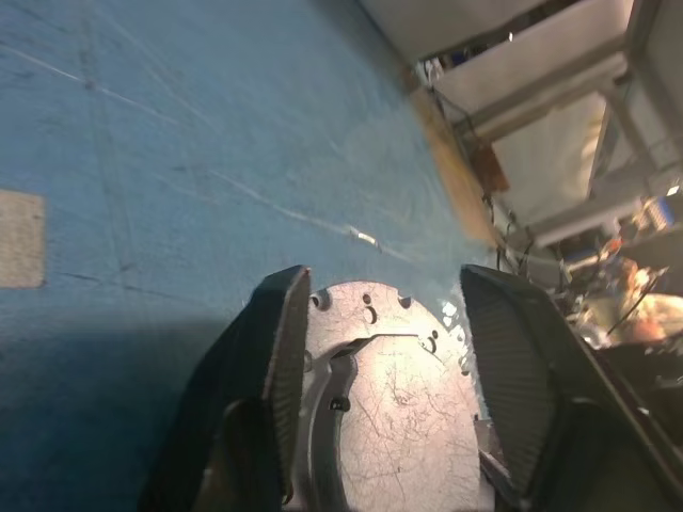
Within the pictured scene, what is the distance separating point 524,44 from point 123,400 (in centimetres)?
99.7

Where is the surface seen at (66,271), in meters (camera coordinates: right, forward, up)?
(-0.068, 0.102, -0.004)

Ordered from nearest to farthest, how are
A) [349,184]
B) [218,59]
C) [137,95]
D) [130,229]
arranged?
1. [130,229]
2. [137,95]
3. [218,59]
4. [349,184]

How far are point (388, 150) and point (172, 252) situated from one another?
0.397m

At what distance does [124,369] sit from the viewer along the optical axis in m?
0.104

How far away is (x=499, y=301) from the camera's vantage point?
0.083 meters

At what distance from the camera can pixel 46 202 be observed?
105mm

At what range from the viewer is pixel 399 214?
1.324 ft

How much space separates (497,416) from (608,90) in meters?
1.020

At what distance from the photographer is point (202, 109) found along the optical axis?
0.185 m

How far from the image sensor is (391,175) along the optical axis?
0.443 m

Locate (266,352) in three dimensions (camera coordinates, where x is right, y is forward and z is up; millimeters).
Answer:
(-12, 67, -15)

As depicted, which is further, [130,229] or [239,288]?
[239,288]

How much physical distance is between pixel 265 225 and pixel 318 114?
0.520 feet

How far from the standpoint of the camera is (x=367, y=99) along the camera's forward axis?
506mm

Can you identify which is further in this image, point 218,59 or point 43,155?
point 218,59

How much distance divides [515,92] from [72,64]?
98.3 cm

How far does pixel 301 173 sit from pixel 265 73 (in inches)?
2.86

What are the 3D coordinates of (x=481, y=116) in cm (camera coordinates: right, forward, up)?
(32.8, 99.0, 33.1)

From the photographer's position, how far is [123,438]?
9.7 centimetres

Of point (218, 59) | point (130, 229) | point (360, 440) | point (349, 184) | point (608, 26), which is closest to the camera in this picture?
point (360, 440)

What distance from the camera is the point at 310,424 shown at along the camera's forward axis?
97 millimetres

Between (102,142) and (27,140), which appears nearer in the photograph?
(27,140)
